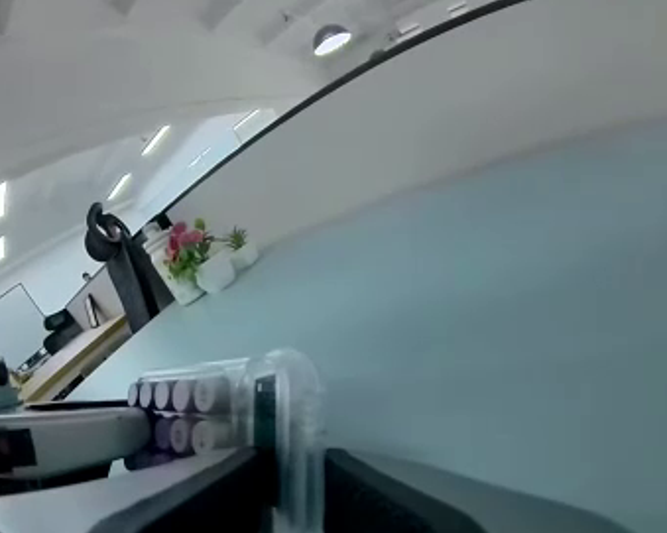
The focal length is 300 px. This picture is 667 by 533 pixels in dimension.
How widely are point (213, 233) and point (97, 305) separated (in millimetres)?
1220

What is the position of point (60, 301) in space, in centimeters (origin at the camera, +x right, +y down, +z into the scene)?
(-477.6, 52.2, 388.0)

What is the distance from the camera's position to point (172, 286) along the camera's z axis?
0.575 metres

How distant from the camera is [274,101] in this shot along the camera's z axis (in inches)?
192.65

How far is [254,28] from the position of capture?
4.332 metres

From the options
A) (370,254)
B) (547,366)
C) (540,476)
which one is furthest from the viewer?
(370,254)

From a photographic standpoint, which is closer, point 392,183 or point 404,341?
point 404,341

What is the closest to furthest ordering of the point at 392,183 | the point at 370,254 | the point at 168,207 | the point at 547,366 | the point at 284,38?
the point at 547,366, the point at 370,254, the point at 392,183, the point at 168,207, the point at 284,38

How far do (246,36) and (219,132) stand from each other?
1855mm

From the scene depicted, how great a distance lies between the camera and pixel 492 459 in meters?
0.105

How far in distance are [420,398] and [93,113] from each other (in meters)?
3.374

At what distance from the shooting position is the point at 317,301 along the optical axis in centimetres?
32.3

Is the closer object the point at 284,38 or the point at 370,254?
the point at 370,254

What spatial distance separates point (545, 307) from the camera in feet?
0.556

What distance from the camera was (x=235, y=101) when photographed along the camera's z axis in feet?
13.021

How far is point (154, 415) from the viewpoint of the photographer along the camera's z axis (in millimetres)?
124

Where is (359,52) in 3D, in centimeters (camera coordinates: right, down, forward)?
(61.6, -444.3, 552.4)

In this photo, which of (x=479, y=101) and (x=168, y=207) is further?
(x=168, y=207)

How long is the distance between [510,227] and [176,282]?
1.923 ft

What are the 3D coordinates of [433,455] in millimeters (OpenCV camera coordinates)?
(48, 85, 118)

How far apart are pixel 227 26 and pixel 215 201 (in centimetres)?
500.5

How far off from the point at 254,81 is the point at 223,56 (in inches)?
26.94

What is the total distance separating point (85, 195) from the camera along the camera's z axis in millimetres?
3896
